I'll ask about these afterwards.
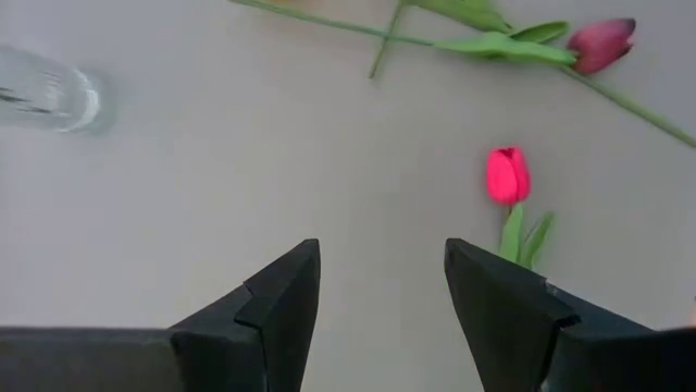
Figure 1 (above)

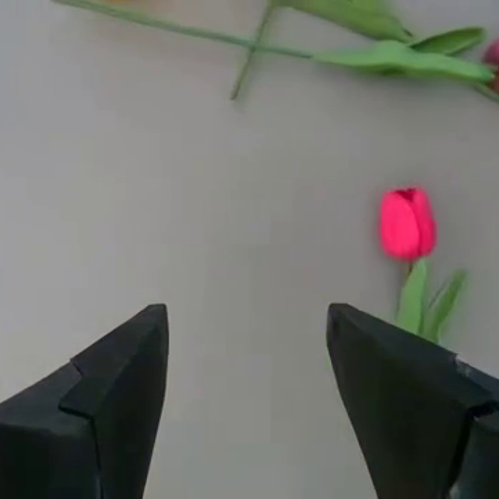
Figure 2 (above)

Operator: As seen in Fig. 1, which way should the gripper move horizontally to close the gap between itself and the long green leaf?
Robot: Right
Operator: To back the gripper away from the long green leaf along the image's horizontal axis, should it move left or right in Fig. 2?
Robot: Left
